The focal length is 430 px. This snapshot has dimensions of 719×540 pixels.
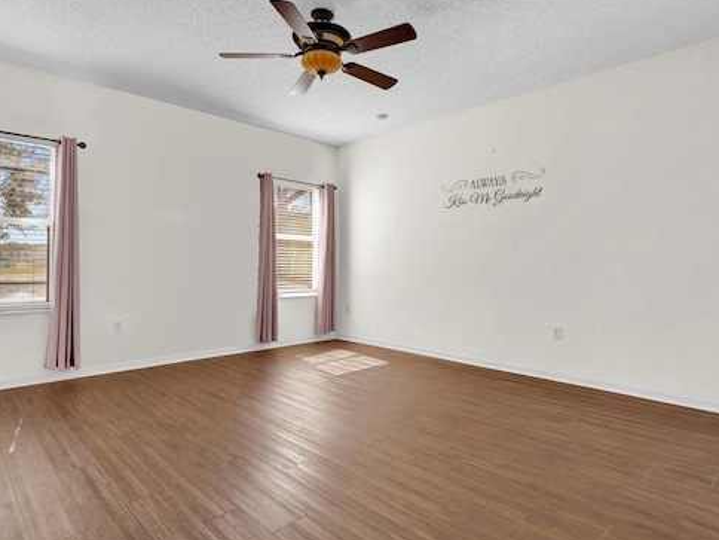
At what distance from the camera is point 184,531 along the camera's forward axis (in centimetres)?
186

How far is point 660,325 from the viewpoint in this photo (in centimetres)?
386

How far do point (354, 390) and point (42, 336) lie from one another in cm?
302

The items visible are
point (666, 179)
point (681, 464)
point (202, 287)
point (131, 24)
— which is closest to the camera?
point (681, 464)

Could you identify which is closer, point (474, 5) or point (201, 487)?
point (201, 487)

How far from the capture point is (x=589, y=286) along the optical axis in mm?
4267

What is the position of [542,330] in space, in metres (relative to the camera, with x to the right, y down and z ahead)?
(1.89, 0.62, 4.57)

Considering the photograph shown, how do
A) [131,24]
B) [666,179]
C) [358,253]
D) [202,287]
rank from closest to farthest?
1. [131,24]
2. [666,179]
3. [202,287]
4. [358,253]

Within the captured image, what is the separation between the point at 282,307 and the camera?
20.0 ft

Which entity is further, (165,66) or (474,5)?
(165,66)

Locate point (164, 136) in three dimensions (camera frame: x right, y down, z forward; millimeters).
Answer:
(-2245, -1539, 4845)

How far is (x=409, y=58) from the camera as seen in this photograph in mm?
3814

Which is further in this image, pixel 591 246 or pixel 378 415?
pixel 591 246

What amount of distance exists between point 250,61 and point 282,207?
8.35 feet

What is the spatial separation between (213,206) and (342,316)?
2.58m

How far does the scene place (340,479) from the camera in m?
2.36

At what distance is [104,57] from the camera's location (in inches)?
147

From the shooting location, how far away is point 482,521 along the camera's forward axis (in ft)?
6.57

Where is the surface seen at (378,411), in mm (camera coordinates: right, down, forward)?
(141, 1108, 3459)

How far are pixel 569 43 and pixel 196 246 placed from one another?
432 cm

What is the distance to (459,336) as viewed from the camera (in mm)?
5258

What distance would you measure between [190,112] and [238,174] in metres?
0.91

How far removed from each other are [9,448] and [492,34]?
4.46 meters
